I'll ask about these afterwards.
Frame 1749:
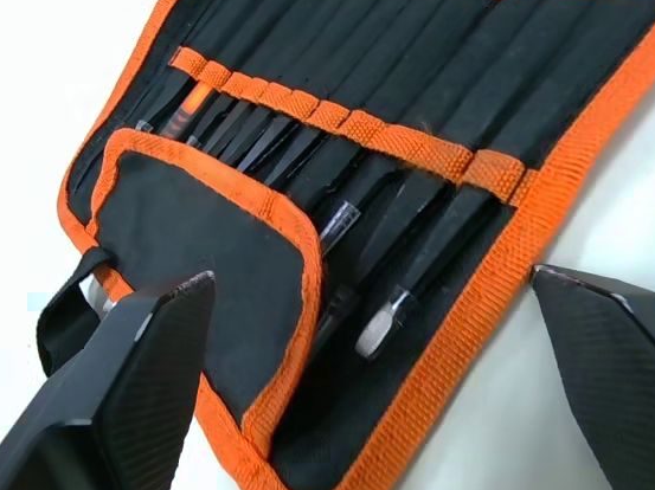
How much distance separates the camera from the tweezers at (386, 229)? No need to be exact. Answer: roughly 5 inches
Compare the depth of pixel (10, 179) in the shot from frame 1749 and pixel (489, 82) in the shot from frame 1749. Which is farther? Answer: pixel (10, 179) in the shot from frame 1749
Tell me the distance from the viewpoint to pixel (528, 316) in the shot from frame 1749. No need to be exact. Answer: roughly 4 inches
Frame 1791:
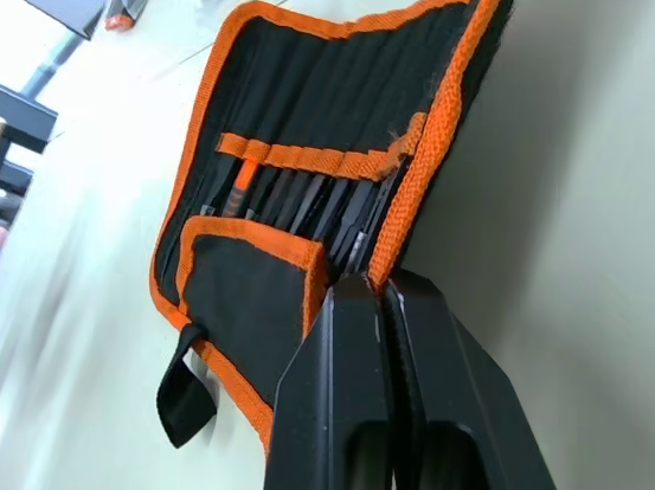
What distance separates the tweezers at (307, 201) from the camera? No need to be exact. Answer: roughly 6 inches
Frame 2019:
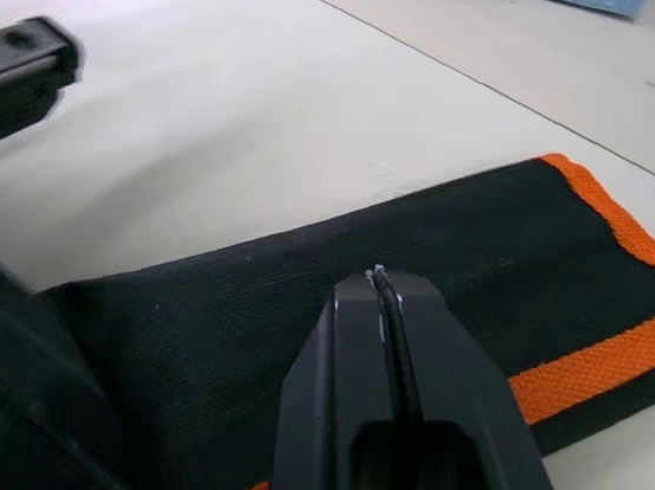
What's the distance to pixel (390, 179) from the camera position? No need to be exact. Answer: roughly 6 inches
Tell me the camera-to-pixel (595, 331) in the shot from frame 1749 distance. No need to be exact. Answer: roughly 3 inches
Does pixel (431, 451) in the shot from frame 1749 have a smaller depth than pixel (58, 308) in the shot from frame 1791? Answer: yes
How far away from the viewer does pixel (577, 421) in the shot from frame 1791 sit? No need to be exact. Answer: roughly 4 inches
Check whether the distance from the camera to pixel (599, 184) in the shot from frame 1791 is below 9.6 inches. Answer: yes
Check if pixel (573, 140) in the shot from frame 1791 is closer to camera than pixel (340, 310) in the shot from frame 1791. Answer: no
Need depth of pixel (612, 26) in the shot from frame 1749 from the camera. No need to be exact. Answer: roughly 4 inches
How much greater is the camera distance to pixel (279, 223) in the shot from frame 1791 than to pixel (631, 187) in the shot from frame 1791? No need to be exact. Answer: roughly 3 inches
